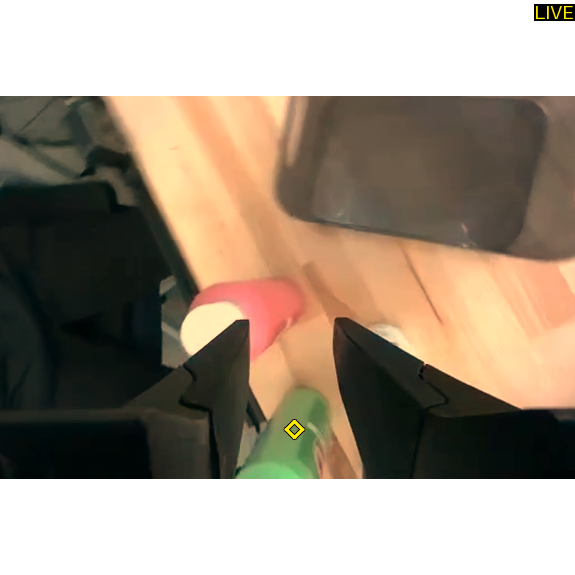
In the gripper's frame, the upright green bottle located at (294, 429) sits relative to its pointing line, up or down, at 12.8 centimeters down.
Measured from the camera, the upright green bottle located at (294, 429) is 24.8 centimeters away.
